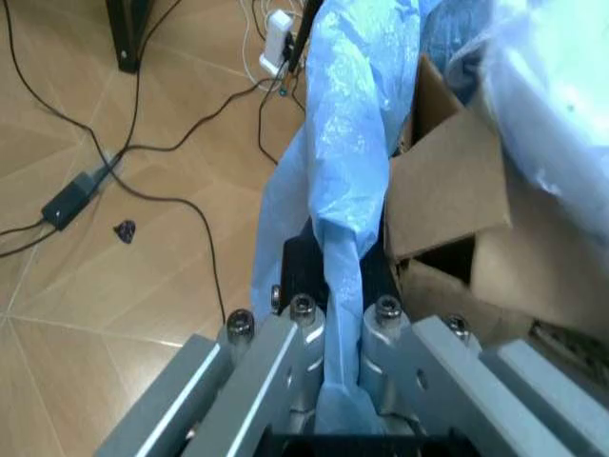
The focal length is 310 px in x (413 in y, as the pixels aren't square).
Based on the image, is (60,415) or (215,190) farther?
(215,190)

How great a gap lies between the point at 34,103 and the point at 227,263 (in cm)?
68.6

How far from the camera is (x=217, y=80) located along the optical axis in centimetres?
114.5

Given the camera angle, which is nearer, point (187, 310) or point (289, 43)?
point (187, 310)

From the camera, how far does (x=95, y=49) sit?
3.421 feet

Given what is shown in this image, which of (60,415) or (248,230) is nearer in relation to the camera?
(60,415)

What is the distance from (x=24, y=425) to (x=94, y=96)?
2.345ft

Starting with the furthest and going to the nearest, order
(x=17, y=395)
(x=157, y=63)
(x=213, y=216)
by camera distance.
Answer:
(x=157, y=63), (x=213, y=216), (x=17, y=395)

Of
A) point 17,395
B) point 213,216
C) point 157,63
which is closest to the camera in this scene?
point 17,395

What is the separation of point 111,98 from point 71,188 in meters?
0.29

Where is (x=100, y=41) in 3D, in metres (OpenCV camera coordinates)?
(-0.712, -0.496, 1.060)

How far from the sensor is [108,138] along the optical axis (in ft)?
3.07

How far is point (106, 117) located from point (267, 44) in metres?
0.60

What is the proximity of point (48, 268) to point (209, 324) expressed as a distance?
412 millimetres

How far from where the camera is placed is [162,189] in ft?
3.04

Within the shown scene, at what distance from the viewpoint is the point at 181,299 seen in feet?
2.71

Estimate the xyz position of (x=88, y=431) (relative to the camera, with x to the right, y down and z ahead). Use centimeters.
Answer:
(-47.6, 33.0, 67.1)

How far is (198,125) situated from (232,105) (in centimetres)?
14.4

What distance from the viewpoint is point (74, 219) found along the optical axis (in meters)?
0.82

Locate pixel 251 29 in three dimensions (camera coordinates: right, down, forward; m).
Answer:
(-0.225, -0.641, 1.303)

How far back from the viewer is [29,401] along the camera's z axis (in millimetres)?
663

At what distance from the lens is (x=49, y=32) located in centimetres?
101.5

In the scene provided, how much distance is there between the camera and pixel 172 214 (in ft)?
2.97
